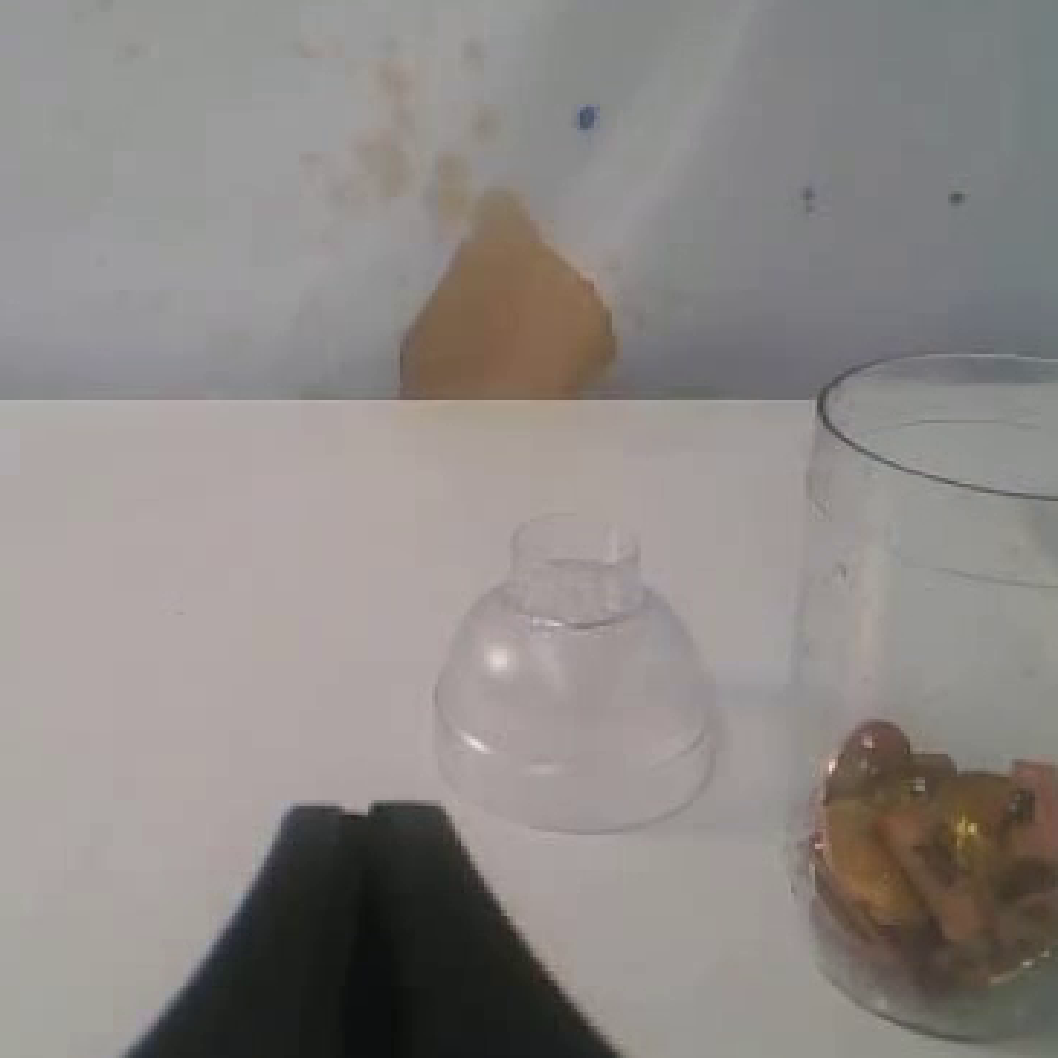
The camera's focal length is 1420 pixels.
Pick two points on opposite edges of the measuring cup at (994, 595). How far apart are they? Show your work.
Physical size ≈ 13.5 cm
Endpoints: (898, 1021), (1048, 360)
Apparent size = √((1048 − 898)² + (1021 − 360)²) = 678 px
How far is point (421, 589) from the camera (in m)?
0.460
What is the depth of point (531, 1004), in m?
0.084
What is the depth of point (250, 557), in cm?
48.5
